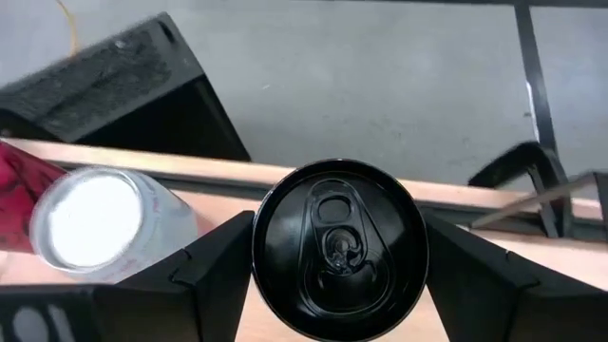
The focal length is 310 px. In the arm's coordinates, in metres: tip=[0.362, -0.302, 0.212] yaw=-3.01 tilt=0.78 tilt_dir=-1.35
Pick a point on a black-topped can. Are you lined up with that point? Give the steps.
Black-topped can: at (341, 240)
Spot straight below the gripper: (338, 225)
Offset right in the picture ≈ 0.000 m
Offset up in the picture ≈ -0.007 m
Picture right, in the arm's axes = (cos(yaw), sin(yaw)) = (cos(-3.01), sin(-3.01)) = (-0.991, -0.131)
Picture up, in the arm's axes = (-sin(yaw), cos(yaw)) = (0.131, -0.991)
Move = offset right * picture right + offset up * picture up = 0.000 * (-0.991, -0.131) + (-0.007) * (0.131, -0.991) = (-0.001, 0.007) m
Target = tip + move = (0.362, -0.302) + (-0.001, 0.007) = (0.361, -0.295) m
Length of the move = sqrt((-0.001)^2 + 0.007^2) = 0.007 m
Lined up (within 0.02 m)? 0.007 < 0.02, so yes
